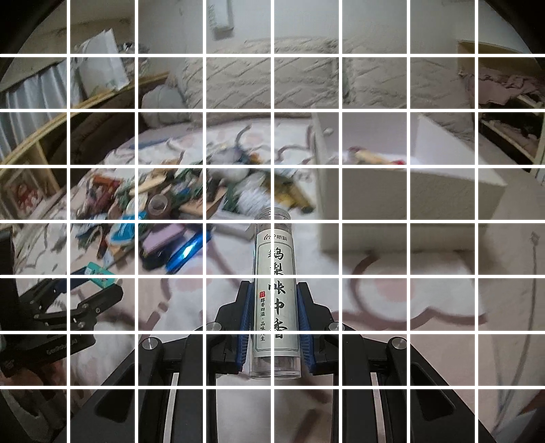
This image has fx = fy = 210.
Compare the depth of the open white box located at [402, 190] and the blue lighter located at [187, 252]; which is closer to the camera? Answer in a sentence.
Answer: It looks like the open white box is nearer.
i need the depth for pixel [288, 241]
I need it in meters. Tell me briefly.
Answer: Approximately 0.125 m.
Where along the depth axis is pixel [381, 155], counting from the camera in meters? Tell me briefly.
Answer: Roughly 0.415 m from the viewpoint.
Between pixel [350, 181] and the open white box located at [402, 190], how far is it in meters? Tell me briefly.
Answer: 0.057 m or so.
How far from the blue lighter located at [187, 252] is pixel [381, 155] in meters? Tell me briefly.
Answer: 0.442 m or so.
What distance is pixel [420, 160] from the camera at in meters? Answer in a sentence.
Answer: It's 0.377 m away.
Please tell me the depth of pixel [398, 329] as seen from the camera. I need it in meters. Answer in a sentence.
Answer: Its depth is about 0.159 m.
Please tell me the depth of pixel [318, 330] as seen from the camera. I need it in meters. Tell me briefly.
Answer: Around 0.077 m.
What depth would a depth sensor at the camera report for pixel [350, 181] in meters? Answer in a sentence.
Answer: I'd say 0.182 m.
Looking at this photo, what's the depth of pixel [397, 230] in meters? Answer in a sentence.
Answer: I'd say 0.212 m.
